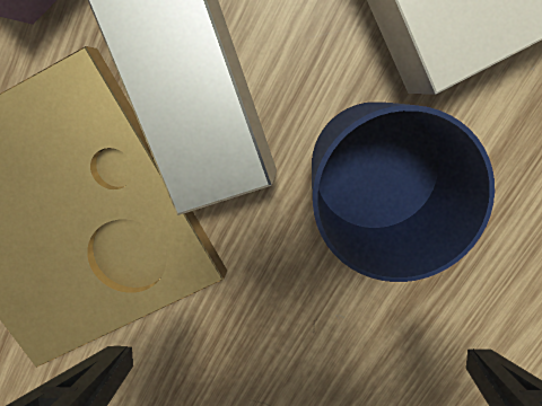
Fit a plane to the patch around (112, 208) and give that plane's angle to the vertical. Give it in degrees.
90 deg
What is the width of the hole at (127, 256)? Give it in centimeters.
2.8 cm
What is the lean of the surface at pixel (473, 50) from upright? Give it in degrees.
90 deg
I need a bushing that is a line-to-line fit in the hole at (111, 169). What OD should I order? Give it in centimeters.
1.5 cm
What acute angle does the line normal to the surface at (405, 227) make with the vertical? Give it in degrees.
89 deg
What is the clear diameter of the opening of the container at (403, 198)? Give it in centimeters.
4.3 cm
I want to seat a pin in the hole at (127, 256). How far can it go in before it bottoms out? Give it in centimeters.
0.4 cm
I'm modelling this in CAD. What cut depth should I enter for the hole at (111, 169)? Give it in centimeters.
0.5 cm
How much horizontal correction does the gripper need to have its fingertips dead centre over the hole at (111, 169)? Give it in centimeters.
7.3 cm
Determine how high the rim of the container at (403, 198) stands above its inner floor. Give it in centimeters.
4.1 cm
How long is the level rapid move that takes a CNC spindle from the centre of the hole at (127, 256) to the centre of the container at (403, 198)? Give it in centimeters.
9.5 cm
